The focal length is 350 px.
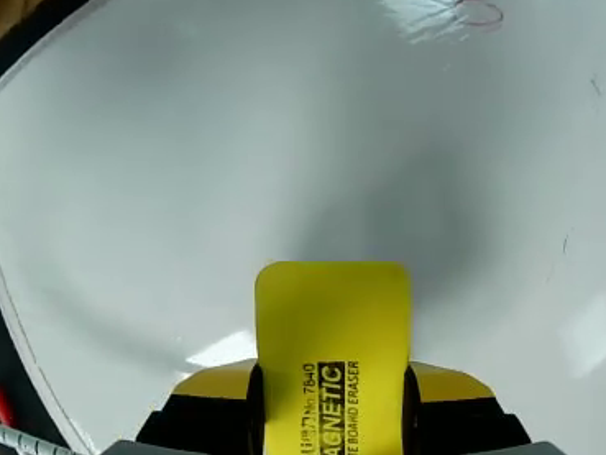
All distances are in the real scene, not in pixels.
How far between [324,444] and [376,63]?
0.182 metres

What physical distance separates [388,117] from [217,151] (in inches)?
3.61

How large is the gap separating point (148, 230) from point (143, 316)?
4.6cm

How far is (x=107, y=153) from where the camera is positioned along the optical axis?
176 millimetres

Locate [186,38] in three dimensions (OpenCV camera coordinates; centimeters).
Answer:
(-7.3, -11.3, 17.9)

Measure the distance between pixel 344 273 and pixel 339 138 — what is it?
9.5 centimetres

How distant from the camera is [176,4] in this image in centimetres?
18.1

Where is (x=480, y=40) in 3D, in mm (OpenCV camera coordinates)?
(110, -118, 174)

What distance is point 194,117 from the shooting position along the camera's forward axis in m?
0.176

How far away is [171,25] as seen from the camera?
180mm

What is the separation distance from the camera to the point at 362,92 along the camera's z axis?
17.4 centimetres

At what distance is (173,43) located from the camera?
0.179m

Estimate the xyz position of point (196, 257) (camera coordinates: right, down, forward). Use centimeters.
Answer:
(-5.5, 1.5, 17.1)

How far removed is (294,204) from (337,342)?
0.089 metres

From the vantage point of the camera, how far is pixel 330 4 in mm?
178

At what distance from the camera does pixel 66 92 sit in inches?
7.08

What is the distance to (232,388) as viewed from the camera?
83 mm

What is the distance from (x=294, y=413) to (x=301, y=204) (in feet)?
0.339
